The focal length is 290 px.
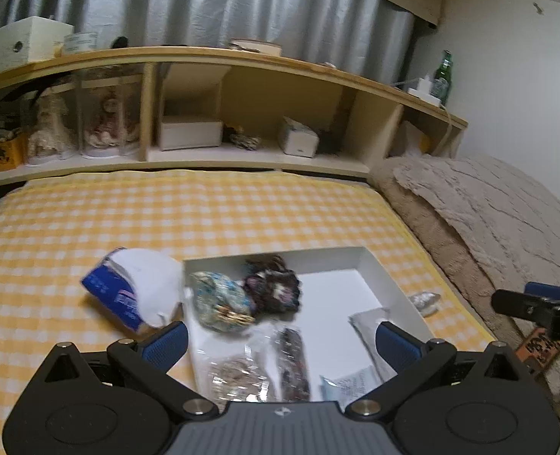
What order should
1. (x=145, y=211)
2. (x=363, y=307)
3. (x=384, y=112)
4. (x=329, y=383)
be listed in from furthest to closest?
(x=384, y=112) > (x=145, y=211) > (x=363, y=307) > (x=329, y=383)

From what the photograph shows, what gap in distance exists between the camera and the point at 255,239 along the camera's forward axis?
52.7 cm

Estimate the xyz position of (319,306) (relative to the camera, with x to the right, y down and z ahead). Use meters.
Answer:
(0.061, 0.121, 0.423)

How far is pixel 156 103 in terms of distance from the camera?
672 millimetres

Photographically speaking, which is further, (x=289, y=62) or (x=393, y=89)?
(x=393, y=89)

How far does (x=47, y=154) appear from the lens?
0.573 metres

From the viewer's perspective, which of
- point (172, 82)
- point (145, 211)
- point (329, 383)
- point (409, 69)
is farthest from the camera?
point (409, 69)

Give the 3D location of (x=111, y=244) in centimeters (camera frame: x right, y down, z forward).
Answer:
(-28.8, 2.2, 42.7)

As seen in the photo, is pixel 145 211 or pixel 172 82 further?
pixel 172 82

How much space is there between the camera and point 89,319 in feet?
1.017

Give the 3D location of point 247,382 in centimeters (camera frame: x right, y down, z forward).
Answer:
(-3.5, 16.3, 26.9)

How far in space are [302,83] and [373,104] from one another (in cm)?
24.8

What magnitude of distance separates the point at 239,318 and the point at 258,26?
0.910 meters

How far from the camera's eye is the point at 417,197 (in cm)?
66.7

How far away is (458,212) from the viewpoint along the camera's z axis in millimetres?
560

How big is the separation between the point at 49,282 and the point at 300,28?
1.030 metres

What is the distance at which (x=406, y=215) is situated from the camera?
703mm

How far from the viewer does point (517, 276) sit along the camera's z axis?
42.1cm

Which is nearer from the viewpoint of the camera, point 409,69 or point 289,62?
point 289,62

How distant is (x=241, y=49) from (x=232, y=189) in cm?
38.0

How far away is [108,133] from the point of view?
61.8 cm

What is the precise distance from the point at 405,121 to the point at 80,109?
1087mm

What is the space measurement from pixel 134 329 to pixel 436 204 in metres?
0.658
